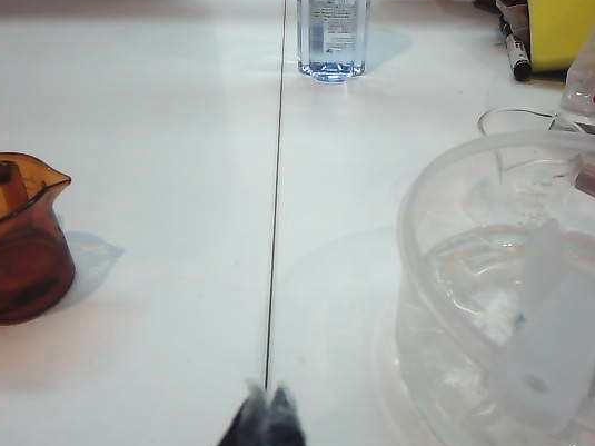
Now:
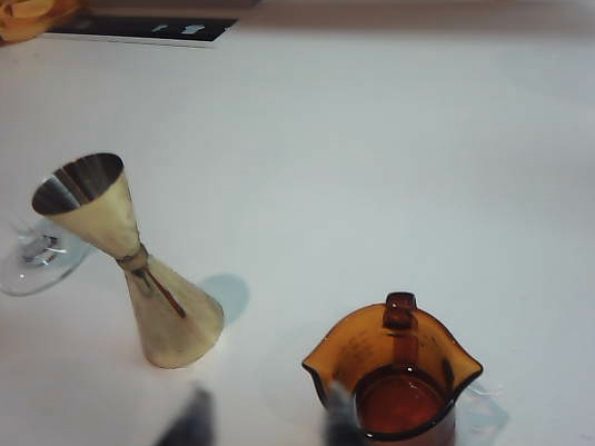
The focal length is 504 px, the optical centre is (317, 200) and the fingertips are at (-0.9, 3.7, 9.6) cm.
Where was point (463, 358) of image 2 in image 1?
[55, 175]
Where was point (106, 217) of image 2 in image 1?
out of view
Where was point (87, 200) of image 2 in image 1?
out of view
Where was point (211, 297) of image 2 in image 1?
out of view
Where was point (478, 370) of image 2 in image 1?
[67, 180]
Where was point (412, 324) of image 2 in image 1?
[14, 171]
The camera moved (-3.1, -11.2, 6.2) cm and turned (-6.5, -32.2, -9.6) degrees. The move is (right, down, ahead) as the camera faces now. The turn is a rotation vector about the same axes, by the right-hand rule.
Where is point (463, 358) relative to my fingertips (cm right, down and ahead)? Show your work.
Same point in image 1: (55, 175)
Lens distortion: small
Corrected for the turn = (55, 175) rotated by (6.5, 32.2, 9.6) degrees = (368, 105)
Parallax in y = 105 - 358 = -253 px
Pixels from centre = 105 - 200 = -95 px
Depth = (focal length * move down - pixels from centre * move ahead) / parallax = (504 * (-11.2) - (-95) * 6.2) / (-253) = (-5644.8 - (-589)) / (-253) = -5055.8 / (-253) = 20.0 cm
Right of the camera = (x - centre x) * depth / focal length = (463 - 317) * 20.0 / 504 = 5.8 cm
Down from the camera = (y - centre y) * depth / focal length = (358 - 200) * 20.0 / 504 = 6.3 cm
From the fingertips = (right, down, depth) - fingertips = (5.8, 6.3, 20.0) - (-0.9, 3.7, 9.6) = (6.7, 2.6, 10.4) cm
If I closed now, would that point be between the fingertips? no
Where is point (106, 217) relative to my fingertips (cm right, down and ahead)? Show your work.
Same point in image 1: out of view, so can't triangulate
Depth ~ 23.5 cm
Right of the camera = (x - centre x) * depth / focal length = (106 - 317) * 23.5 / 504 = -9.8 cm
Down from the camera = (y - centre y) * depth / focal length = (217 - 200) * 23.5 / 504 = 0.8 cm
From the fingertips = (right, down, depth) - fingertips = (-9.8, 0.8, 23.5) - (-0.9, 3.7, 9.6) = (-8.9, -2.9, 13.9) cm
If I closed now, would that point be between the fingertips? no
